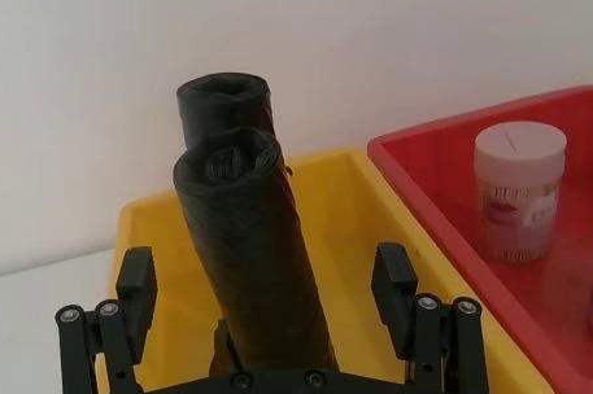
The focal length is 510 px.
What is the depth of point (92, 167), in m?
0.461
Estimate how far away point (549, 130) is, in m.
0.338
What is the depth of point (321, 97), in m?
0.442
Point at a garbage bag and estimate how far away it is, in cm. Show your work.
Position in the image: (257, 258)
Edge pixels: (204, 269), (303, 243)
Size in pixels = sqrt((303 - 204)^2 + (269 - 243)^2) = 102 px
True size: about 4.1 cm
Distance = focal length * true size / size in pixels = 510 * 4.1 / 102 = 20.5 cm
